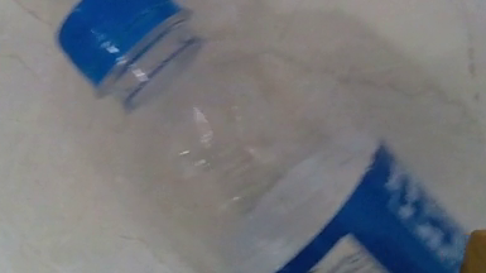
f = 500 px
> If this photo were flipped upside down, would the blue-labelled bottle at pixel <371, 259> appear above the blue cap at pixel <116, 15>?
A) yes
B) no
A) yes
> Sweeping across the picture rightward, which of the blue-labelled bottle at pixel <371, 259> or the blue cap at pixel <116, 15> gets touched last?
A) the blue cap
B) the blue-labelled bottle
B) the blue-labelled bottle
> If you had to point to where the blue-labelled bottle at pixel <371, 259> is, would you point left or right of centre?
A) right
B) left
A) right
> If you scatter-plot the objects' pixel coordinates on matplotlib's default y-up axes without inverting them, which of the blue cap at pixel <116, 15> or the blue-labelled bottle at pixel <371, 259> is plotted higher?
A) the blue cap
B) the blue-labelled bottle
B) the blue-labelled bottle
